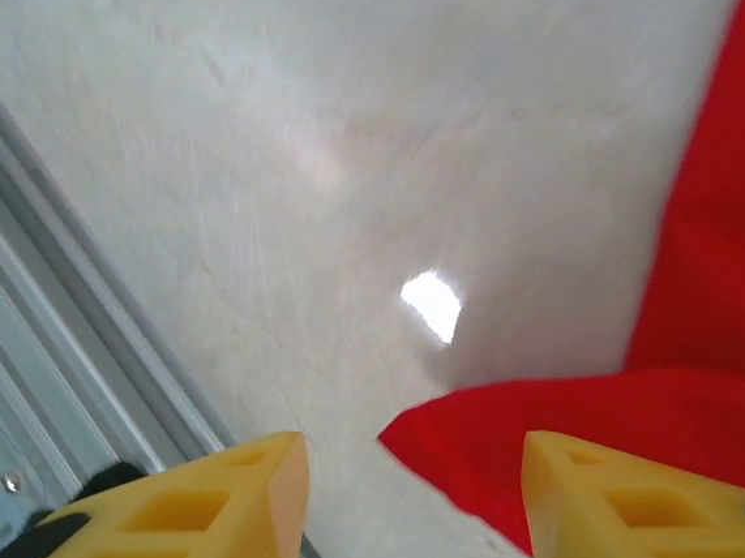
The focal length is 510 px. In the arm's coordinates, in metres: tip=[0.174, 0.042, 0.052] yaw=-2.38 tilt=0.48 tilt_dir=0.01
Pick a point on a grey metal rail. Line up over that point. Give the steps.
Grey metal rail: at (54, 342)
Going straight down, the gripper lands at: (469, 385)
Offset right in the image ~ -0.165 m
Offset up in the image ~ -0.005 m, ignoring height (the point only appears above the landing spot because of the viewpoint)
Image right, in the arm's axes = (cos(yaw), sin(yaw)) = (cos(-2.38), sin(-2.38)) = (-0.724, -0.690)
Image up, in the arm's axes = (-sin(yaw), cos(yaw)) = (0.690, -0.724)
Move = offset right * image right + offset up * image up = -0.165 * (-0.724, -0.690) + (-0.005) * (0.690, -0.724) = (0.116, 0.117) m
New position = tip + move = (0.174, 0.042) + (0.116, 0.117) = (0.290, 0.159) m
Length of the move = sqrt(0.116**2 + 0.117**2) = 0.165 m
Lined up before the move (within 0.02 m)? 0.165 >= 0.02, so no
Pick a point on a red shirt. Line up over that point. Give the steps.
Red shirt: at (743, 252)
Going straight down, the gripper lands at: (469, 385)
Offset right in the image ~ 0.058 m
Offset up in the image ~ 0.036 m
Image right, in the arm's axes = (cos(yaw), sin(yaw)) = (cos(-2.38), sin(-2.38)) = (-0.724, -0.690)
Image up, in the arm's axes = (-sin(yaw), cos(yaw)) = (0.690, -0.724)
Move = offset right * image right + offset up * image up = 0.058 * (-0.724, -0.690) + 0.036 * (0.690, -0.724) = (-0.017, -0.066) m
New position = tip + move = (0.174, 0.042) + (-0.017, -0.066) = (0.157, -0.024) m
Length of the move = sqrt((-0.017)**2 + (-0.066)**2) = 0.068 m
Lined up before the move (within 0.02 m)? 0.068 >= 0.02, so no
